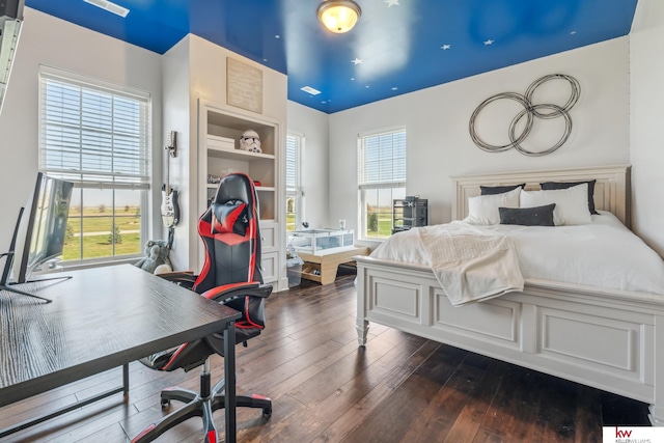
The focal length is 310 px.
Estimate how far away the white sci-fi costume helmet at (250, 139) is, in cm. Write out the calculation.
Opposite edges: (250, 129), (250, 151)
True size ~ 27.7 cm
Apparent size = 151 - 129 = 22 px
Depth = focal length * true size / apparent size = 310 * 27.7 / 22 = 390.3 cm
